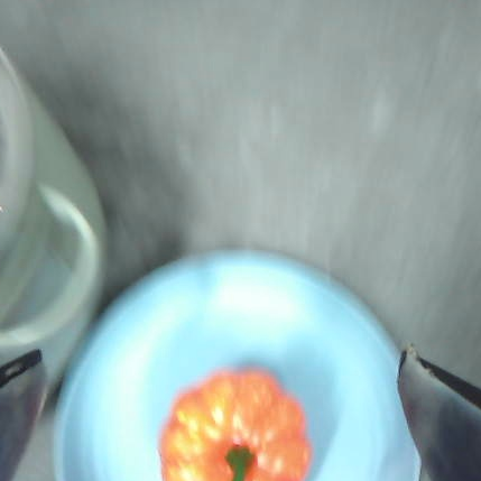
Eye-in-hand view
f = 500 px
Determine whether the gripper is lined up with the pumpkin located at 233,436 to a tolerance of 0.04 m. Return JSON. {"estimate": false}
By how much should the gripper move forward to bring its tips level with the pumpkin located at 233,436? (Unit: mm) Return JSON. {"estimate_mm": 83}
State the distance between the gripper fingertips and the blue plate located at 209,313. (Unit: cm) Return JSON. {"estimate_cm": 19.3}
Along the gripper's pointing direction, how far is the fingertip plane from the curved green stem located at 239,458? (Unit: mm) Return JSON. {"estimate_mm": 77}
